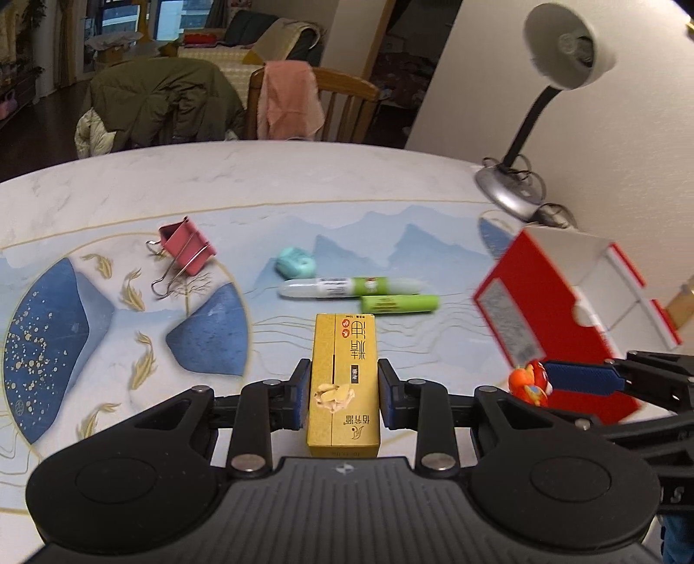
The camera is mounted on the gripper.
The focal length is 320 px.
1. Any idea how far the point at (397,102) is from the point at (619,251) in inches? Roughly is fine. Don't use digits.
one hundred thirty inches
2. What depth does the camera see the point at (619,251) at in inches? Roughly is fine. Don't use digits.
fifteen inches
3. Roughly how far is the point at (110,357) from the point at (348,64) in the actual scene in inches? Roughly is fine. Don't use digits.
eighty-four inches
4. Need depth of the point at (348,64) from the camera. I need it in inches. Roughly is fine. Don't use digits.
sixty-seven inches
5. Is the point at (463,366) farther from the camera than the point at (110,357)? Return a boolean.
true
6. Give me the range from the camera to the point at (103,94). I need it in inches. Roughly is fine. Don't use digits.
twenty-seven inches
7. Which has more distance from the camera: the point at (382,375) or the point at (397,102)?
the point at (397,102)
